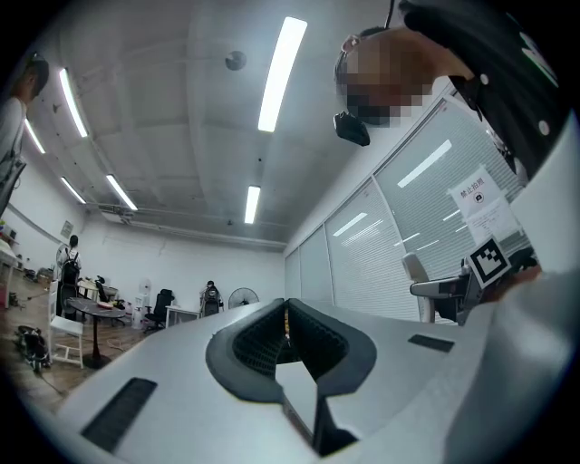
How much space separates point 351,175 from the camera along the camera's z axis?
5.286 feet

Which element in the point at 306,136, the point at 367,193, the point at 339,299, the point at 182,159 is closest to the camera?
the point at 367,193

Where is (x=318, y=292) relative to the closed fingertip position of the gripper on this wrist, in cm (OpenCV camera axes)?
(46.6, 90.4, 190.6)

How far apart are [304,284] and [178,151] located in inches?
141.90

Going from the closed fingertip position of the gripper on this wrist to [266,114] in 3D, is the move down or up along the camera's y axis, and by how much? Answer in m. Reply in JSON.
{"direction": "up", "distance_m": 1.238}

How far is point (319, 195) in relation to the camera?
2.371 metres

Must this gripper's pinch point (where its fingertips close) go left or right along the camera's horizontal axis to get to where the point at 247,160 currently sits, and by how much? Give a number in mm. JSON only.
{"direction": "left", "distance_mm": 802}

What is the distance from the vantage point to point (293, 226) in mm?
3506

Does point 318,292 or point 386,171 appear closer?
point 386,171

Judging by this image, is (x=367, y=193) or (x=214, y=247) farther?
(x=214, y=247)

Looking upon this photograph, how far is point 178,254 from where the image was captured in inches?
119.20

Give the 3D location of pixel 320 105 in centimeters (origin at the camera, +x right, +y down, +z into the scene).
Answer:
(46.5, -183.0, 153.9)

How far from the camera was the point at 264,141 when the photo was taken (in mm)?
2139

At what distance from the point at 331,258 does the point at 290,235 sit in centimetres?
189.0

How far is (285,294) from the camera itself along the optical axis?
11.421 feet

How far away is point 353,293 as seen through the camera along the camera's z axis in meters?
1.347

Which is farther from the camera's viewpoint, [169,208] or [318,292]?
[169,208]

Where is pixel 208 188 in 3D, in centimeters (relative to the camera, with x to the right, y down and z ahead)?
(-192.9, -105.8, 297.2)

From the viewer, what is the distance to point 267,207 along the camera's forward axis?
3.632 meters

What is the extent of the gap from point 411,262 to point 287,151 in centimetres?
256.7

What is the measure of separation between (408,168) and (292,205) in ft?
9.238

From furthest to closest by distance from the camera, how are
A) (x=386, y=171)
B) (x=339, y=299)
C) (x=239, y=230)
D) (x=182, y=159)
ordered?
(x=239, y=230), (x=182, y=159), (x=339, y=299), (x=386, y=171)

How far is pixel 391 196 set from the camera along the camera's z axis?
1052 mm

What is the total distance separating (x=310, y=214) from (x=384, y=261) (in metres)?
1.741

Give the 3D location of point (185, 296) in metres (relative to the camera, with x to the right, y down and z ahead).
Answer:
(-2.503, 1.594, 2.677)

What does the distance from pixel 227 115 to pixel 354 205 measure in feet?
7.675

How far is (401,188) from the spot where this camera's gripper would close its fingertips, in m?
1.360
